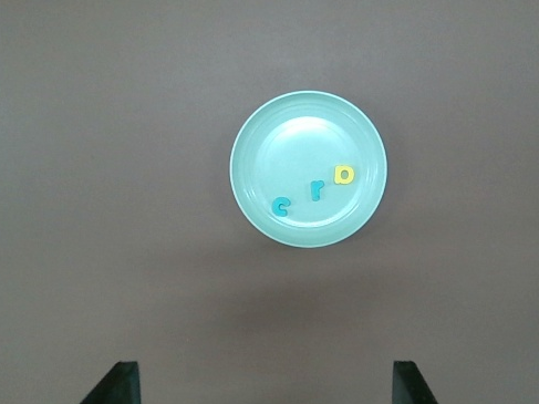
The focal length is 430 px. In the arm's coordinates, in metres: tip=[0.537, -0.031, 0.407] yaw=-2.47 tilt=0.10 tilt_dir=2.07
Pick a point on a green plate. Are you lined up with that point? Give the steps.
Green plate: pixel (309, 158)
Spot straight below the gripper: (291, 199)
Gap right in the image ≈ 0.022 m
Gap up in the image ≈ 0.052 m
Image right, in the arm's axes = (cos(yaw), sin(yaw)) = (cos(-2.47), sin(-2.47)) = (-0.783, -0.622)
Image up, in the arm's axes = (-sin(yaw), cos(yaw)) = (0.622, -0.783)
Move = gap right × image right + gap up × image up = 0.022 × (-0.783, -0.622) + 0.052 × (0.622, -0.783) = (0.015, -0.054) m
Target = tip + move = (0.537, -0.031) + (0.015, -0.054) = (0.552, -0.085) m
Length of the move = √(0.015² + (-0.054)²) = 0.056 m
Lined up (within 0.02 m)? 0.056 ≥ 0.02, so no
